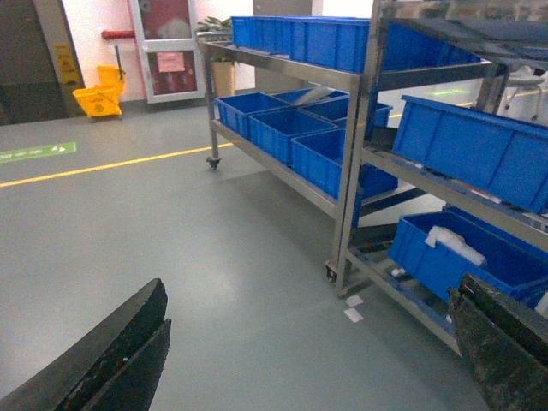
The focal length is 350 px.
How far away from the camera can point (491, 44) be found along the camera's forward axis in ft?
3.16

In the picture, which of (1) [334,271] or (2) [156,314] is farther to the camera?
(1) [334,271]

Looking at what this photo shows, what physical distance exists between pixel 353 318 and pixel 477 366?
1.39 metres

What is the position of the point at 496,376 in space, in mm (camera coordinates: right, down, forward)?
(52, 40, 85)

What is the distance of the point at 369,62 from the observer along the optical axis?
3.290 feet

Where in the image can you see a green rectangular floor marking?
(35, 153)

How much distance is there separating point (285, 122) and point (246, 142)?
0.28 m

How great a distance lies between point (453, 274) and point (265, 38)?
4.757ft

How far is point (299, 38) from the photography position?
1363 mm

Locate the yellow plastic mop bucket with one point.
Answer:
[101, 98]

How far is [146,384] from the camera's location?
8.8cm

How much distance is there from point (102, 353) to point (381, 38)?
107.8 centimetres

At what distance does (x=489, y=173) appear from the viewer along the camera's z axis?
839mm

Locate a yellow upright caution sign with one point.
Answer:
(64,59)

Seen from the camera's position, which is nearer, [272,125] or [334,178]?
[334,178]

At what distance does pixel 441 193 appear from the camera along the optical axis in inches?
35.38

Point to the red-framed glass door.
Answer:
[169, 47]

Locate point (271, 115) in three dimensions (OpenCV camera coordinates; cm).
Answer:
(-7.0, -57.0, 202.6)

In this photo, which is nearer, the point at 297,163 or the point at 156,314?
the point at 156,314

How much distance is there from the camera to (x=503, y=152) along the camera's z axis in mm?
805

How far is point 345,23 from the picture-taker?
3.668 feet
